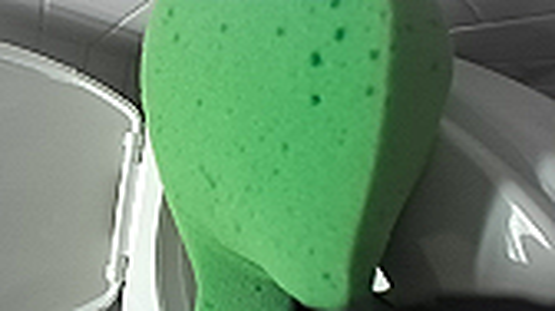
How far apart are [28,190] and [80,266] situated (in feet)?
0.392

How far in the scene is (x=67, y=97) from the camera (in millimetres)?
357

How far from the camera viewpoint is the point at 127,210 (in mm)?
392

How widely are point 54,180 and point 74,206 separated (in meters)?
0.042

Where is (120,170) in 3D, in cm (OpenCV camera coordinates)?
(-20.9, 1.7, 40.3)

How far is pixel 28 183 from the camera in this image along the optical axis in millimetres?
351

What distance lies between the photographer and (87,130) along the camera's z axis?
37.7 centimetres

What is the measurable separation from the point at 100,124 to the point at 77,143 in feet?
0.124

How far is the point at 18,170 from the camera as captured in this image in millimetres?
344

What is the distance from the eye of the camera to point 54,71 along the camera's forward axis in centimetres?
33.8

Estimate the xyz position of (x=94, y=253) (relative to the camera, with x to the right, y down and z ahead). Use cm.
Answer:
(-24.0, 13.0, 39.3)

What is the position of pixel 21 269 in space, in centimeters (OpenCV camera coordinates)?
(-30.7, 13.8, 35.3)

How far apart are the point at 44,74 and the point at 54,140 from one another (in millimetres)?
80

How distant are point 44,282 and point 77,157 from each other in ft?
0.541

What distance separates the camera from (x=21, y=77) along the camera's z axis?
32.8 centimetres

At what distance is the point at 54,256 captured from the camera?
371 mm

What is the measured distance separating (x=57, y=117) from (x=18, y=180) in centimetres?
8.8

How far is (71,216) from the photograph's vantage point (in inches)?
14.92
